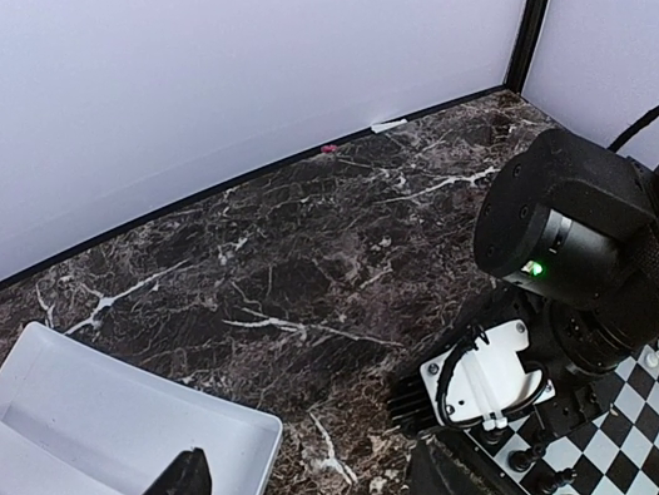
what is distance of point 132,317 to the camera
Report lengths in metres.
0.395 m

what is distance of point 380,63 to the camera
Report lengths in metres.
0.570 m

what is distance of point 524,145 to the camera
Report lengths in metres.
0.613 m

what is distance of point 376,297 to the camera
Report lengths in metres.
0.426 m

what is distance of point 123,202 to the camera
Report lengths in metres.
0.479 m

